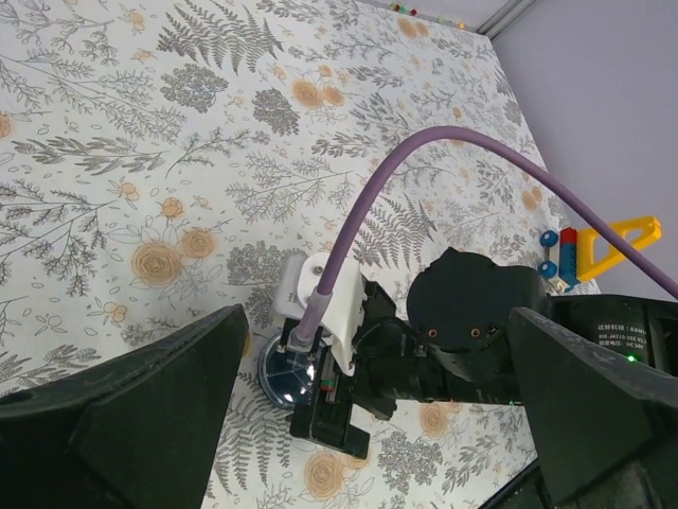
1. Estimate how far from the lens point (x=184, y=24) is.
It's roughly 0.510 m from the lens.
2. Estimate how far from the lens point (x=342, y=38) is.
It's roughly 0.648 m from the lens.
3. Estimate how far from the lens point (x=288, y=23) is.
It's roughly 0.598 m from the lens.
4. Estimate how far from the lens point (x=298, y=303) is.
It's roughly 0.263 m from the lens.
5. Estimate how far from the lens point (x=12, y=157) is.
It's roughly 0.376 m from the lens.
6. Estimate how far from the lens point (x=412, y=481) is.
It's roughly 0.455 m from the lens.
